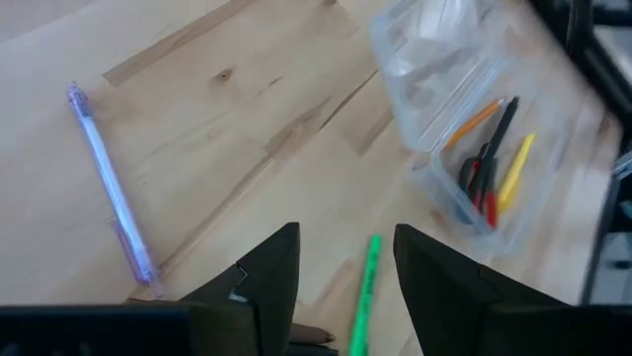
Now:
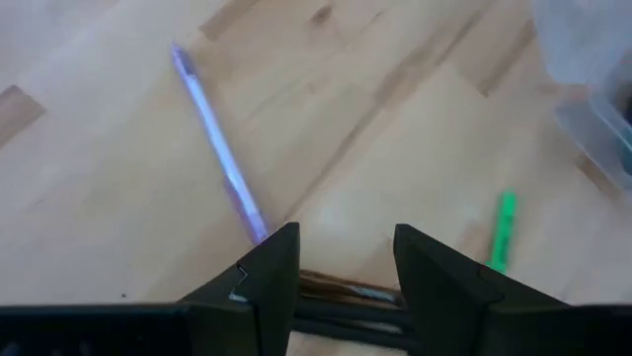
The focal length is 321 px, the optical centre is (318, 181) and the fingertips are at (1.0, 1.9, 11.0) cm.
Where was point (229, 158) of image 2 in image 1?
[120, 197]
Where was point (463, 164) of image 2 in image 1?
[340, 211]
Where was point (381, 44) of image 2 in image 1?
[275, 105]
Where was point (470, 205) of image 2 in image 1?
[344, 246]
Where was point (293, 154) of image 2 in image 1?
[185, 197]
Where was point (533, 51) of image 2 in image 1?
[396, 124]
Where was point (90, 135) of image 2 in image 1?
out of view
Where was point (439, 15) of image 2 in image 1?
[327, 87]
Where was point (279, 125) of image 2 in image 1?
[174, 169]
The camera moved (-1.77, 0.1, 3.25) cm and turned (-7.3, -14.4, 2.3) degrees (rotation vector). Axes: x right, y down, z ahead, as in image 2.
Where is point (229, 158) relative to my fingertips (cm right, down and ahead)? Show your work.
Match in image 1: (120, 197)
Lens distortion: small, but the shift is too small to rely on once the turn is undone
Depth ≈ 19.5 cm
Right of the camera = (x - centre x) · depth / focal length = (229 - 318) · 19.5 / 321 = -5.4 cm
Down from the camera = (y - centre y) · depth / focal length = (158 - 181) · 19.5 / 321 = -1.4 cm
Offset = (right, down, depth) - fingertips = (-5.4, -1.4, 19.5) - (1.0, 1.9, 11.0) = (-6.4, -3.3, 8.5) cm
Between the fingers? no
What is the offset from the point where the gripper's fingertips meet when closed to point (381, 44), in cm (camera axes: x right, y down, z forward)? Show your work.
Match in image 1: (275, 105)
Lens distortion: small
Without the rotation = (275, 105) rotated by (7.3, 14.4, -2.3) degrees = (352, 61)
Disparity in x = 352 - 381 = -29 px
Pixels from centre = 352 - 318 = 34 px
Depth = (focal length · move right - pixels from centre · move ahead) / disparity = (321 · (-1.77) - 34 · 3.25) / (-29) = (-568.17 - 110.5) / (-29) = -678.67 / (-29) = 23.4 cm
Right of the camera = (x - centre x) · depth / focal length = (381 - 318) · 23.4 / 321 = 4.6 cm
Down from the camera = (y - centre y) · depth / focal length = (44 - 181) · 23.4 / 321 = -10.0 cm
Offset = (right, down, depth) - fingertips = (4.6, -10.0, 23.4) - (1.0, 1.9, 11.0) = (3.6, -11.9, 12.4) cm
Between the fingers? no
